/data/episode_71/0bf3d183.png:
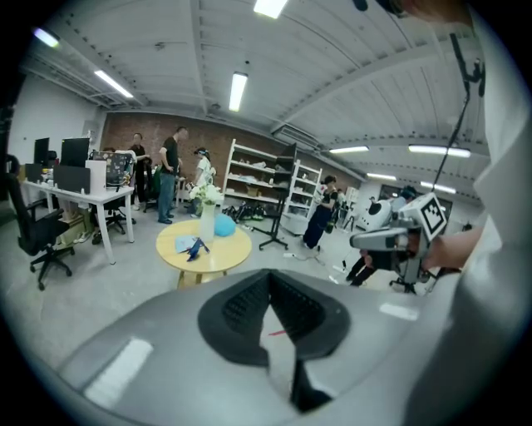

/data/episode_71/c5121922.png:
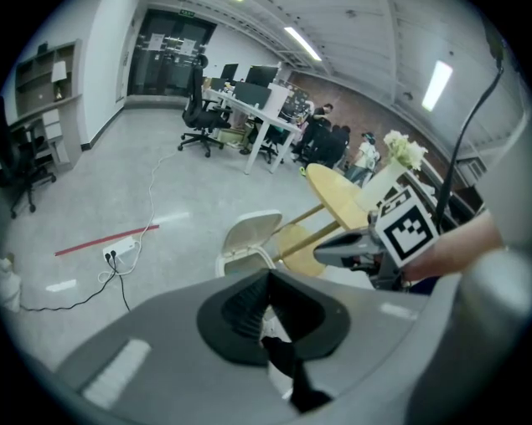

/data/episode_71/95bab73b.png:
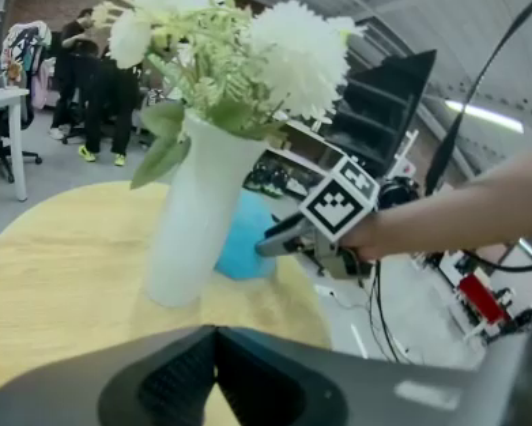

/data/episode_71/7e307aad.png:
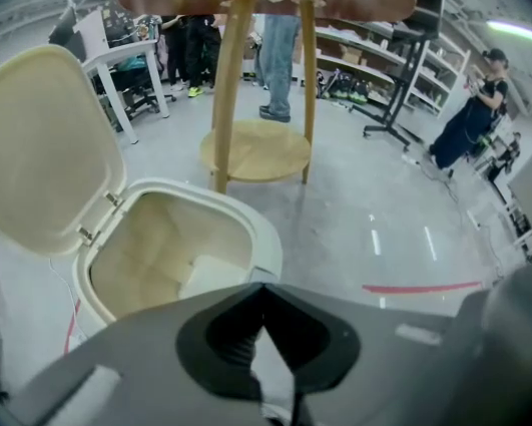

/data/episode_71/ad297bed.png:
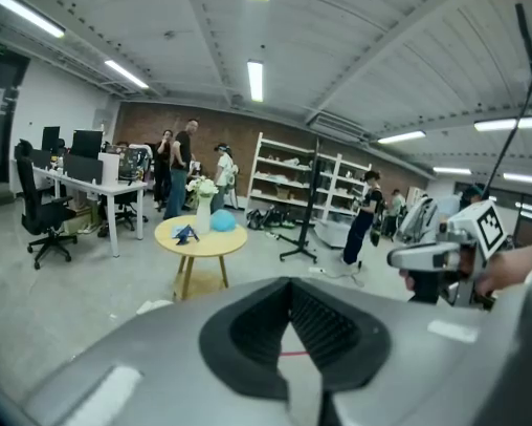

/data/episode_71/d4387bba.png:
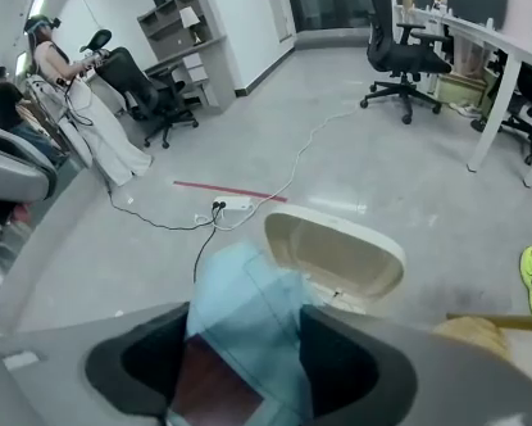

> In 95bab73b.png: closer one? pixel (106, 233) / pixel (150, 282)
pixel (150, 282)
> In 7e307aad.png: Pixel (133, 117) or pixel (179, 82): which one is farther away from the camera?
pixel (179, 82)
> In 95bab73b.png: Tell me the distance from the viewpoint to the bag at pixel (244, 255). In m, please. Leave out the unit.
0.34
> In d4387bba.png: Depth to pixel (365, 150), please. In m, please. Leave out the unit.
1.10
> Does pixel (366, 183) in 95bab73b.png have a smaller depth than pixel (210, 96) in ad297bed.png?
yes
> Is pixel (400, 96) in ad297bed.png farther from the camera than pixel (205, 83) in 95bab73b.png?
yes
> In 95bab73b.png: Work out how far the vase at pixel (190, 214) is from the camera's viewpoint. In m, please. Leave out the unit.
0.18
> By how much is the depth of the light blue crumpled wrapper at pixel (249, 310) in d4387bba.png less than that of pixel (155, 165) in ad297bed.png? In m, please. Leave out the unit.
2.64
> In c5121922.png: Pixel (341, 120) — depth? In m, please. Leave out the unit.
2.67
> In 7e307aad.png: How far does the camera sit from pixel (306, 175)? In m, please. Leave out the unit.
0.70
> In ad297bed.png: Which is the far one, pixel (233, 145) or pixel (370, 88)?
pixel (233, 145)
